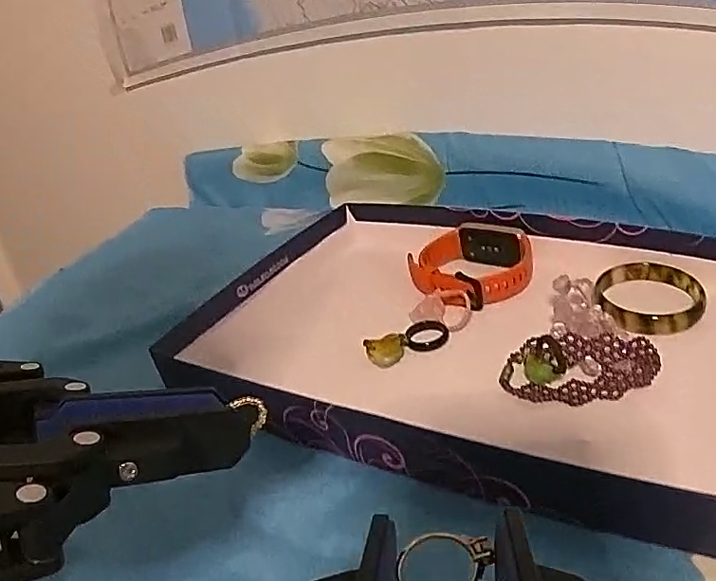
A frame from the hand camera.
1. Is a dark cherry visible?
no
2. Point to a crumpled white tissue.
I can't tell, because I don't see any crumpled white tissue.
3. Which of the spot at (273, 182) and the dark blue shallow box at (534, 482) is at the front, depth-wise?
The dark blue shallow box at (534, 482) is nearer the lens.
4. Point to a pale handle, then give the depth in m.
I can't tell, because I don't see any pale handle.
